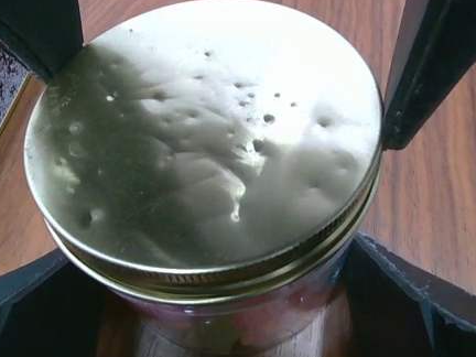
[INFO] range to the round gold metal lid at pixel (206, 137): 0.09 m.
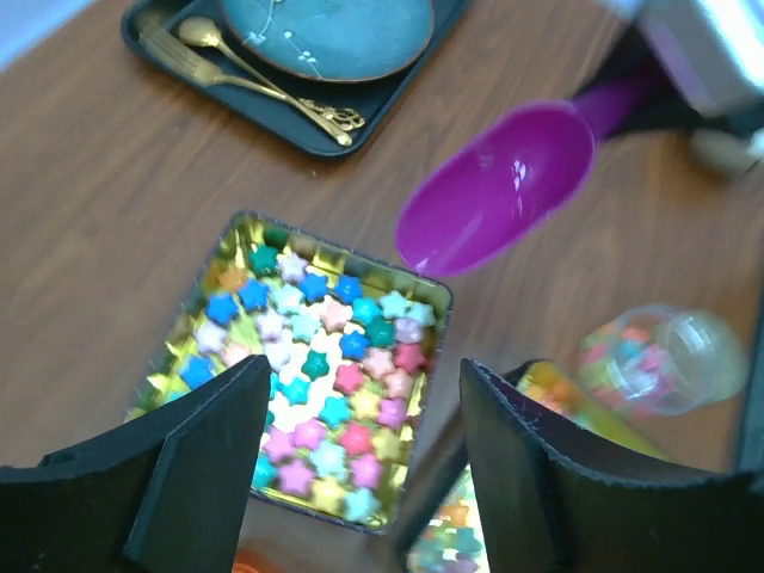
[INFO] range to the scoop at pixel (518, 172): 0.26 m.
